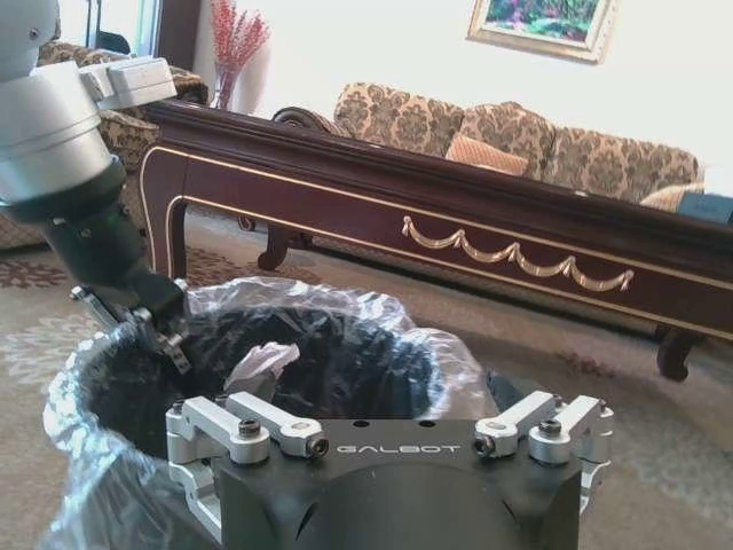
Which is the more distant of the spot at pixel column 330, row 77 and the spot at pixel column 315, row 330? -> That's the spot at pixel column 330, row 77.
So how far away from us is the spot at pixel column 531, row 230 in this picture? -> The depth is 0.87 metres.
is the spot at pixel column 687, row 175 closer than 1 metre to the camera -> No
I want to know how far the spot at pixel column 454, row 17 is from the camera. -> It's about 2.73 metres away.
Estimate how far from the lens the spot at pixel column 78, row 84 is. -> Its depth is about 0.25 metres.
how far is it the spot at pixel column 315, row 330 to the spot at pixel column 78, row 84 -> That's roughly 0.23 metres.
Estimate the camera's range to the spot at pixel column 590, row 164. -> Approximately 2.43 metres.
